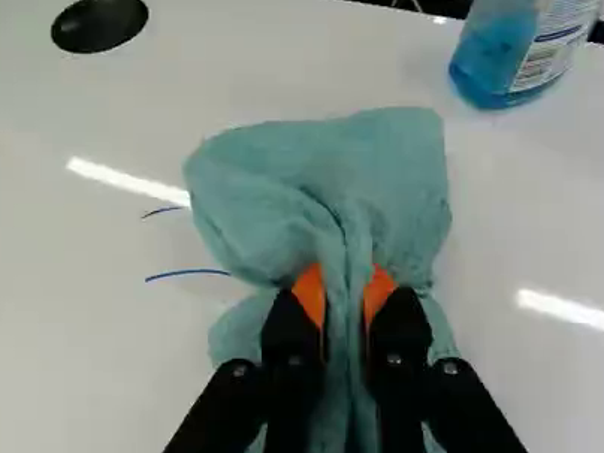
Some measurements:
Would you say the point at (506, 305) sits under 140 millimetres away from the camera? Answer in JSON. -> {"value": false}
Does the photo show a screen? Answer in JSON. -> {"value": false}
Give an estimate of the distance between the point at (217, 214) and the bottle at pixel (529, 33). In mm, please. Answer in JSON. -> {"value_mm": 222}
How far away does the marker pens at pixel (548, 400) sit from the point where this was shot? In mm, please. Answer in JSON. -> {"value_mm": null}
